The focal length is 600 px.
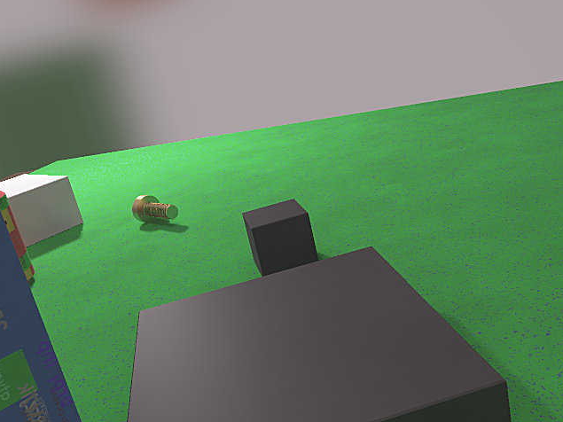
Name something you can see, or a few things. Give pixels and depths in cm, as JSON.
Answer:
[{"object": "cube", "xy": [280, 237], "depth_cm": 44.1}, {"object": "bolt", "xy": [152, 209], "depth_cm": 64.3}]

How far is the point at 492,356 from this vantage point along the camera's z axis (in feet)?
0.987

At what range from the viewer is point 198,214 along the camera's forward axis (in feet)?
2.156

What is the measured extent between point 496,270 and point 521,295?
0.037m

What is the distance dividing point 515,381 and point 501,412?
1.84 inches

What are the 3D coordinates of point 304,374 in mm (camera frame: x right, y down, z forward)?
(10, 74, 268)

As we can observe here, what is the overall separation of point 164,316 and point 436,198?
0.289 m

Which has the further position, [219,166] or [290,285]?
[219,166]

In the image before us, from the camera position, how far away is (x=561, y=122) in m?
0.687

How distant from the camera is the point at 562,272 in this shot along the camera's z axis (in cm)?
36.4

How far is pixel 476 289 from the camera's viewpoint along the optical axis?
36.8 centimetres

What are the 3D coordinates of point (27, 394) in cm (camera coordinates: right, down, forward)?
(-10.0, 7.2, 23.5)

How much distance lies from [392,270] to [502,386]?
0.395ft

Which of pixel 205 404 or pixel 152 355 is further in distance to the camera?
pixel 152 355

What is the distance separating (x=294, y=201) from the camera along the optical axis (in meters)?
0.473

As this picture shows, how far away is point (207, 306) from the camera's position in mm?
357

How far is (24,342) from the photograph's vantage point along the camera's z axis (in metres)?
0.232
